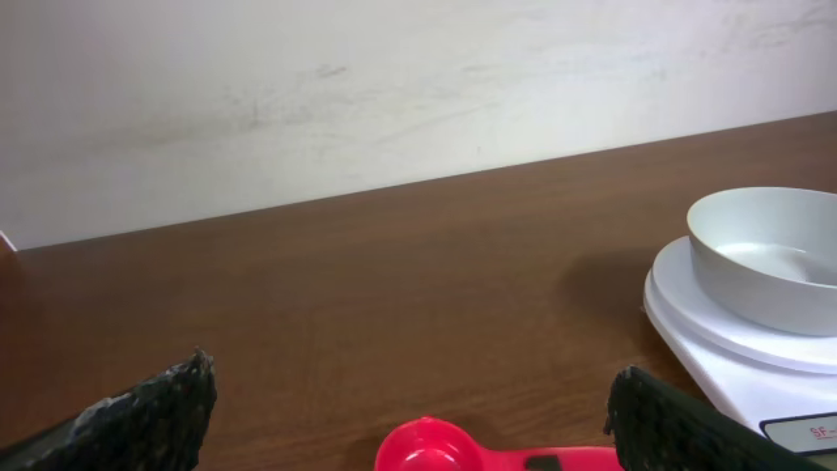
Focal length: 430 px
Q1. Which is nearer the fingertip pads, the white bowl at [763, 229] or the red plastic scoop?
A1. The red plastic scoop.

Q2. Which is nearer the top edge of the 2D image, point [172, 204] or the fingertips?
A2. Point [172, 204].

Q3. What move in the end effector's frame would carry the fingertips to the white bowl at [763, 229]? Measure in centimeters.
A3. 25.6 cm right; 6.1 cm down; 21.3 cm forward.

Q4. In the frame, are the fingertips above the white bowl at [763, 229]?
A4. No.

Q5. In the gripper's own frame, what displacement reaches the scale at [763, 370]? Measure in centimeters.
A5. 20.5 cm right; 11.0 cm down; 11.9 cm forward.

